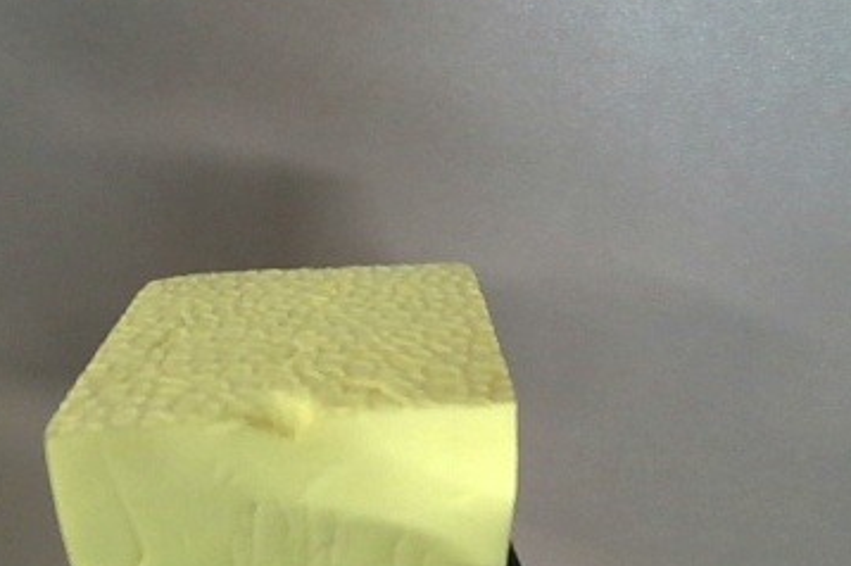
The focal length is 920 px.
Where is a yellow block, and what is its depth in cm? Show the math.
Position in the image: (284, 443)
Edge pixels: (58, 513), (512, 513)
Apparent size = 512 − 58 = 454 px
True size ≈ 5.5 cm
Distance from the camera = focal length × true size / apparent size = 920 × 5.5 / 454 = 11.1 cm
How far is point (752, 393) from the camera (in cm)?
24.9
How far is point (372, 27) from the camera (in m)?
0.233
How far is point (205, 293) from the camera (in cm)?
15.1
